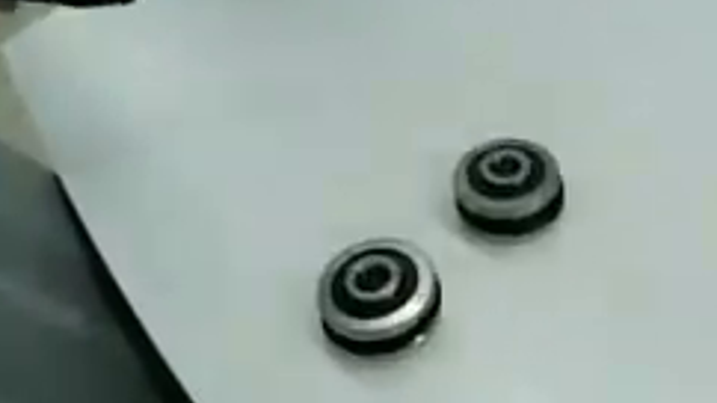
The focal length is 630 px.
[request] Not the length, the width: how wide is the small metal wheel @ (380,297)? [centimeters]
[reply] Roughly 4.2 centimeters.
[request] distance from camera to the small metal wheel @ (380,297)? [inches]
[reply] Maybe 8.1 inches.
